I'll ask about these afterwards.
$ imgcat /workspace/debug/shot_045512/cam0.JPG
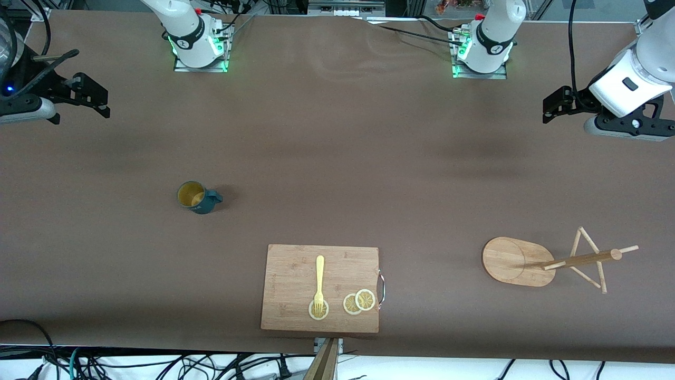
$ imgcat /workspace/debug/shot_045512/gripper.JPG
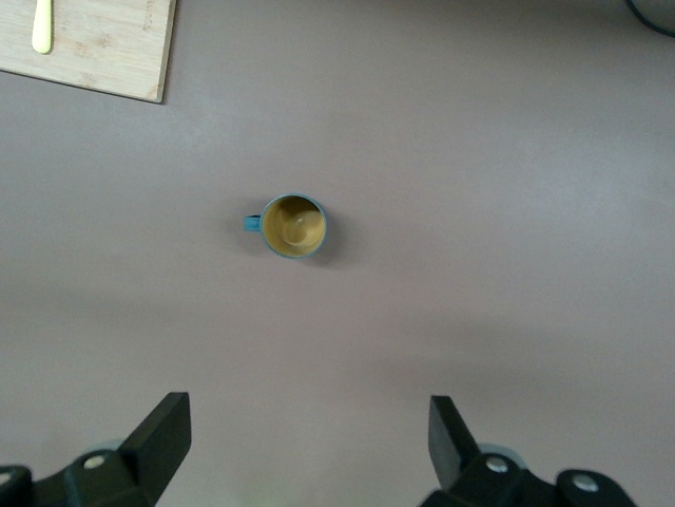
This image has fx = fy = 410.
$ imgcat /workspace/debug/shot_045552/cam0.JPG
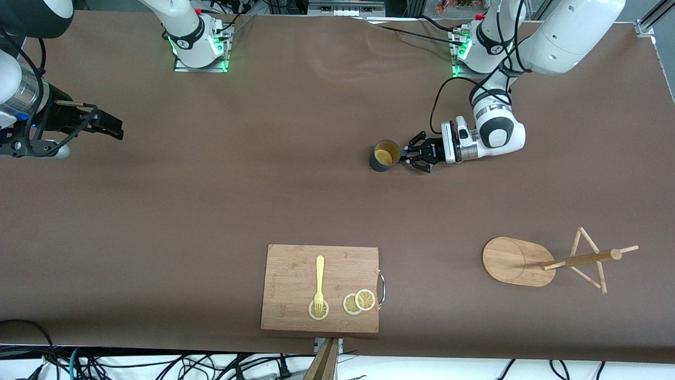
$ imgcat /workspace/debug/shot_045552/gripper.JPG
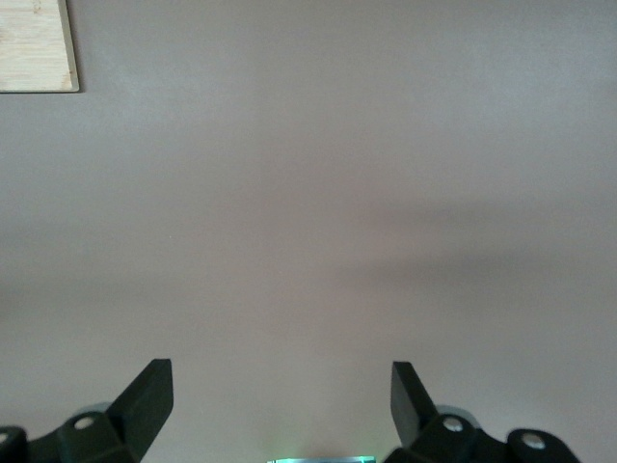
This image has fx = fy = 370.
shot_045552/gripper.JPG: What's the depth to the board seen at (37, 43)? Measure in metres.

0.471 metres.

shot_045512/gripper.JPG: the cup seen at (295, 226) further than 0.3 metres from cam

Yes.

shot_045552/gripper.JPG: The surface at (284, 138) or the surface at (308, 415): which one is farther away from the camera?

The surface at (308, 415).

